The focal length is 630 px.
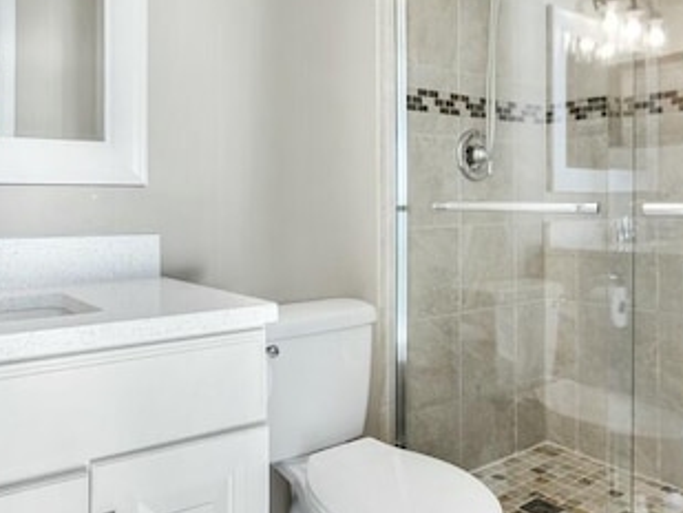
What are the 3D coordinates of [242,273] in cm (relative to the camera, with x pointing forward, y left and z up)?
(172, 27, -4)

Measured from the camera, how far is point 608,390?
2045mm

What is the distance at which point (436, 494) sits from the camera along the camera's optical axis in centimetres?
141

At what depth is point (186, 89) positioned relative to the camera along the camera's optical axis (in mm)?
1574

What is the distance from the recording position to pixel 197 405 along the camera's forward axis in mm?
1088

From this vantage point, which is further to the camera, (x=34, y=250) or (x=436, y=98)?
(x=436, y=98)

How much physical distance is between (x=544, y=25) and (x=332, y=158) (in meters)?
0.87

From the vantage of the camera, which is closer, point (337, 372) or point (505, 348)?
point (337, 372)

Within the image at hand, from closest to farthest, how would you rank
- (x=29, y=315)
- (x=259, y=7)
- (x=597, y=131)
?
(x=29, y=315) → (x=259, y=7) → (x=597, y=131)

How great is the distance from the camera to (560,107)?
210 centimetres

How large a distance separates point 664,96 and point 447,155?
71 cm

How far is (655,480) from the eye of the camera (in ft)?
6.48

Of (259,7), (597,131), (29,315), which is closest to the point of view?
(29,315)

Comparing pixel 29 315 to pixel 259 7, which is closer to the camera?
pixel 29 315

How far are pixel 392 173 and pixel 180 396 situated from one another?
3.87 feet

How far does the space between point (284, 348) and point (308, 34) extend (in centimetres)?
90

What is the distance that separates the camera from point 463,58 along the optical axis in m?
2.07

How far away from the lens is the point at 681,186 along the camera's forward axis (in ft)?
6.54

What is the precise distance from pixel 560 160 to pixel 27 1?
1647 millimetres

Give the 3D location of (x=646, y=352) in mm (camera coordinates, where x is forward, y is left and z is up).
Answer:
(2003, -944, -287)

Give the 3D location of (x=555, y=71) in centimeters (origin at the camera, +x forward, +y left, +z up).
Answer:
(209, -73, 63)

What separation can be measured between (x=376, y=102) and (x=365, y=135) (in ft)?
0.39

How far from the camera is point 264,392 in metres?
1.18
